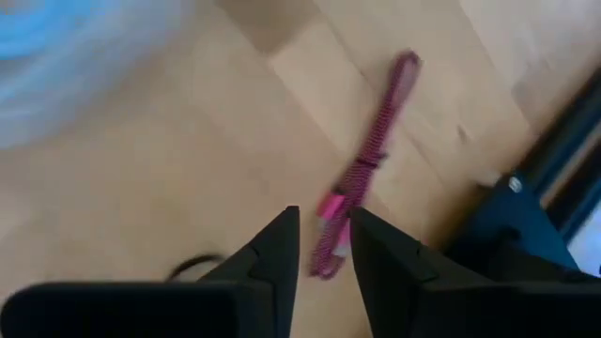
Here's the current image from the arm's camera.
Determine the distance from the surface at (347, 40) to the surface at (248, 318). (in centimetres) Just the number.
18.8
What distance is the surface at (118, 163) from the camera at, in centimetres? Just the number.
15.8
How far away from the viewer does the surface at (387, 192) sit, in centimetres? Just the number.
21.1
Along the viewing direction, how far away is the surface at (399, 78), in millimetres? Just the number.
207
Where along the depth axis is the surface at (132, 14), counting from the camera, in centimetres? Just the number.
15.4
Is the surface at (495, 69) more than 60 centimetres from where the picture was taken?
No.
